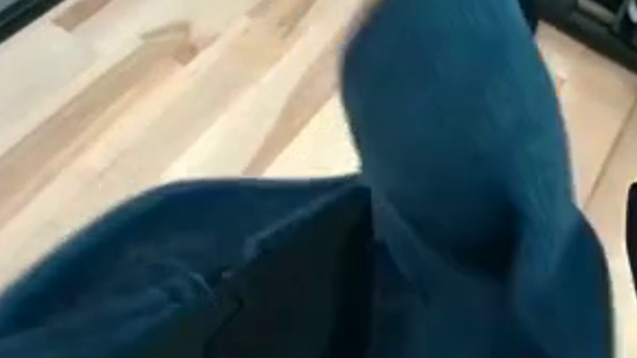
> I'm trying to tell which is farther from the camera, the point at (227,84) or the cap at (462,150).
the point at (227,84)
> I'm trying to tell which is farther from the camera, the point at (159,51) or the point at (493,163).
the point at (159,51)
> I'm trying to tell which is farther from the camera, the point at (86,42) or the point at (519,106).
the point at (86,42)
